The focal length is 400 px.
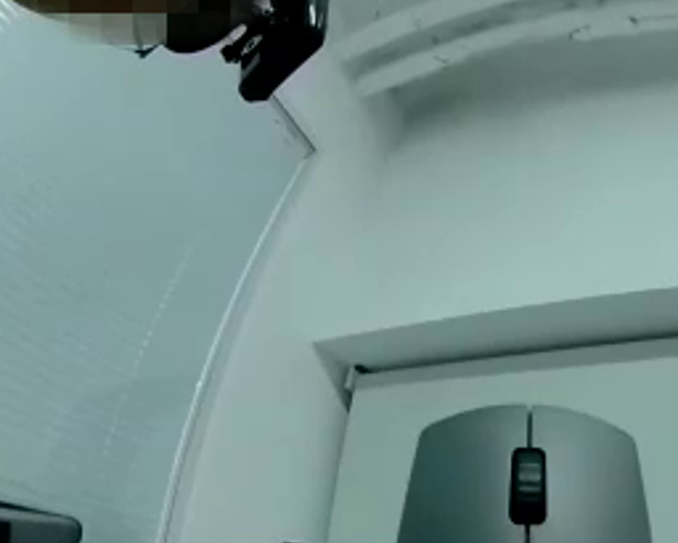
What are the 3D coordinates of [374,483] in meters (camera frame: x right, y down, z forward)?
(0.059, 0.530, 0.953)

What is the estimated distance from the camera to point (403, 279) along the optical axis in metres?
1.15

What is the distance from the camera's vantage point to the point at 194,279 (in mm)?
1030

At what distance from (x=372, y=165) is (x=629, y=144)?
0.95m

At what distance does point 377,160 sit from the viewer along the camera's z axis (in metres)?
1.72

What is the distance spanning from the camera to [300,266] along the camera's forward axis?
1.26 meters

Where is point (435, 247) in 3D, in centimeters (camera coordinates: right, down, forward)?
(26.7, -7.4, 116.5)

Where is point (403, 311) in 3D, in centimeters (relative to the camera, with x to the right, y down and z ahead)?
(16.4, 10.0, 106.5)

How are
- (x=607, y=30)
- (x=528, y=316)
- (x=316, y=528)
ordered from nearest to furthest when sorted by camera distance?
(x=528, y=316) → (x=316, y=528) → (x=607, y=30)

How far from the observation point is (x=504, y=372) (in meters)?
0.92

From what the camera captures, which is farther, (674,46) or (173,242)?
(674,46)

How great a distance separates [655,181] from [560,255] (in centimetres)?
35.8

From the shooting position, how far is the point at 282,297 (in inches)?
46.29

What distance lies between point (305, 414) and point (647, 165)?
3.888 ft

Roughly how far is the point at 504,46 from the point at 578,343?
3.560ft

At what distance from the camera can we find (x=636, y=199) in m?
0.85

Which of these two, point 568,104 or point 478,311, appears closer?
point 478,311

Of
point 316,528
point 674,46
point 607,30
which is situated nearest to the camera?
point 316,528

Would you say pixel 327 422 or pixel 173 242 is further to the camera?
pixel 327 422

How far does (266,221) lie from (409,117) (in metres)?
1.05

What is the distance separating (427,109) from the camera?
1.91 m

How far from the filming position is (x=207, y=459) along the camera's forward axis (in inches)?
34.36

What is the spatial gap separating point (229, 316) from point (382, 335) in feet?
1.27
